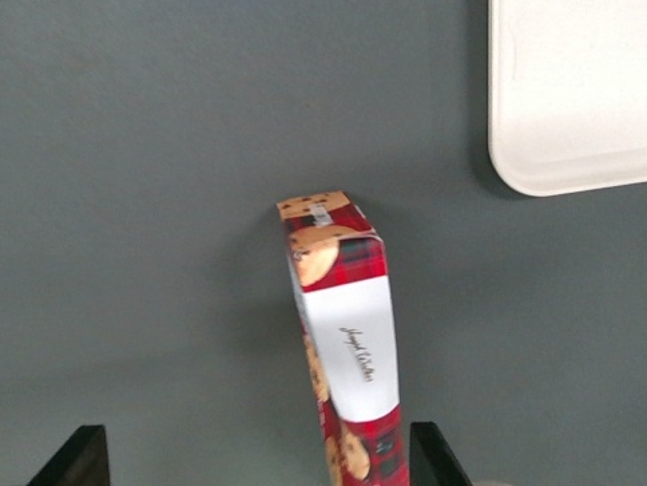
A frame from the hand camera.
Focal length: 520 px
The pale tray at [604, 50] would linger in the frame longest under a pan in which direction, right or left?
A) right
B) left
A
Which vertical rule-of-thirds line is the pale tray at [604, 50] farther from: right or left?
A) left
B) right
A
